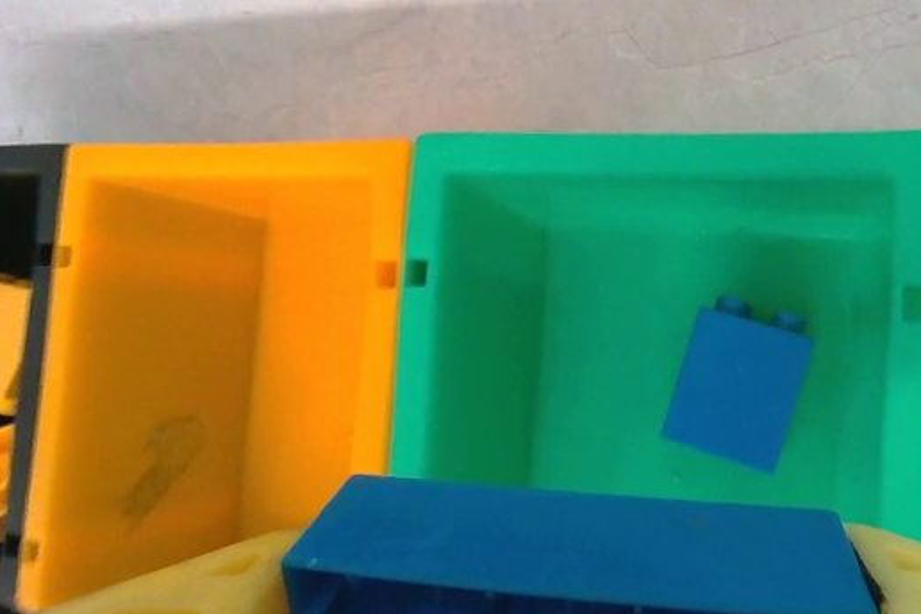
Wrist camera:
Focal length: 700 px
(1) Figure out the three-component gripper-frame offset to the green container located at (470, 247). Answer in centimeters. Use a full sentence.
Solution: The fingertips will meet the green container located at (470, 247) after a gripper-frame move of 2.5 cm left, 0.4 cm up and 10.4 cm forward.
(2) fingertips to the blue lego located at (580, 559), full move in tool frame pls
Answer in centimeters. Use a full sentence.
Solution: Getting the fingertips onto the blue lego located at (580, 559) requires moving 0.1 cm right, 1.4 cm up and 1.2 cm back.
